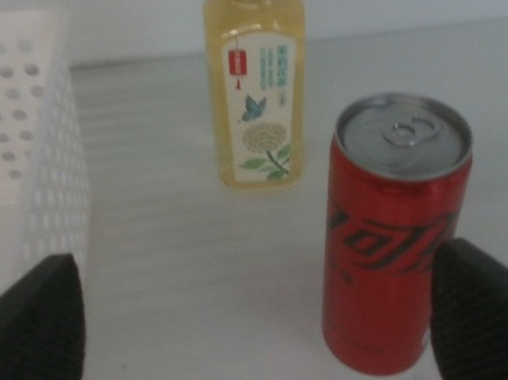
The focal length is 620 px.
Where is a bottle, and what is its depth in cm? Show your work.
Position in the image: (255, 8)
Edge pixels: (205, 35), (303, 35)
Apparent size = 303 - 205 = 98 px
True size ≈ 5.7 cm
Depth = focal length × true size / apparent size = 620 × 5.7 / 98 = 36.1 cm
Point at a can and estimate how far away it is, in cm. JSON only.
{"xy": [401, 153], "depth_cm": 24.5}
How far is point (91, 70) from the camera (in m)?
0.573
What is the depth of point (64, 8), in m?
0.526
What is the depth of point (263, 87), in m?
0.380
